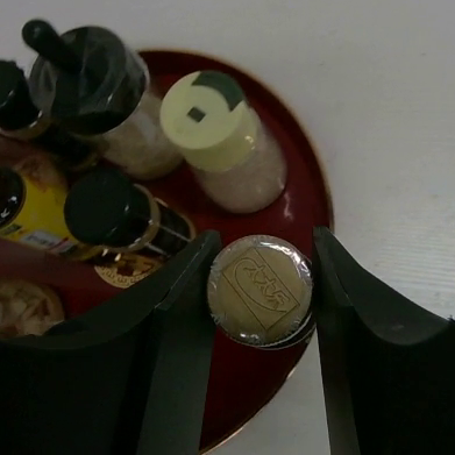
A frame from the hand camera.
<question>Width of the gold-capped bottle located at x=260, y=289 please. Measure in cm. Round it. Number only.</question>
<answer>3</answer>
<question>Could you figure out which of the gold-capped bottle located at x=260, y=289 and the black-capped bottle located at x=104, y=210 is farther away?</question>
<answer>black-capped bottle</answer>
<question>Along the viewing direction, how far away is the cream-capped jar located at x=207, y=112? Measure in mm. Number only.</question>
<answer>241</answer>
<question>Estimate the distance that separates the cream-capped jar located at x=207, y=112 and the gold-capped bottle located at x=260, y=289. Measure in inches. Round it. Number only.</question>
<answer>6</answer>
